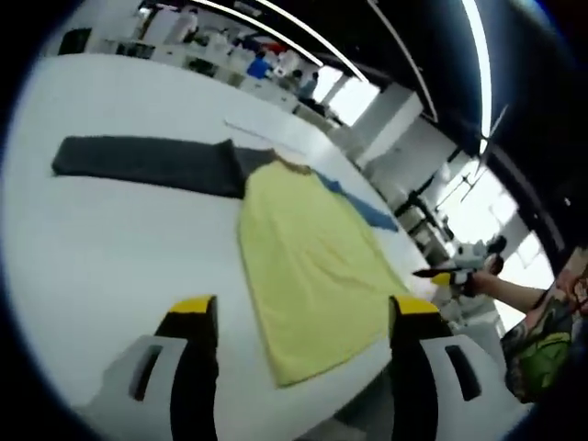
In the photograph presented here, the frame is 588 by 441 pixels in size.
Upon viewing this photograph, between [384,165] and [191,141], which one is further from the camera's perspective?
[384,165]

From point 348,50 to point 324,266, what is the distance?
5.666 meters

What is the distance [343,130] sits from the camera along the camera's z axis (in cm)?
253.0

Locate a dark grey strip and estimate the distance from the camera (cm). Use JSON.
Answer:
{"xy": [142, 163], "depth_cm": 18.6}

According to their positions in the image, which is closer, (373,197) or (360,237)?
(360,237)

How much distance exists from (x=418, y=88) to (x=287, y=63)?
3.806 metres

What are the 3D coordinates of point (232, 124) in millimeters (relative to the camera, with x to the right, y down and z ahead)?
(-177, -233, 440)

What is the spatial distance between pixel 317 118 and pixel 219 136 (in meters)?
2.502

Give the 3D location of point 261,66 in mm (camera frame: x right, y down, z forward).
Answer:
(-493, -1805, 1827)

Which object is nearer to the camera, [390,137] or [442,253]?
[442,253]

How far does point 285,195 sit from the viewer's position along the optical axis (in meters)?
0.343

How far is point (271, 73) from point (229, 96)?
4.956 m

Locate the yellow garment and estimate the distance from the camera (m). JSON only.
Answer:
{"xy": [308, 266], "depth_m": 0.255}

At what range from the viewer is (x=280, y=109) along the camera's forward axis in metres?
1.002

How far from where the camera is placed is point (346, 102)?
4.832m

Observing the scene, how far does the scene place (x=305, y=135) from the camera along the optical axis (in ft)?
2.740

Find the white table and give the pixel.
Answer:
[110,248]

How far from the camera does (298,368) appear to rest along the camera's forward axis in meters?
0.142

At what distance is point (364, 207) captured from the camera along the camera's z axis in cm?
60.0

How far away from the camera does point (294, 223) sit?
304 mm
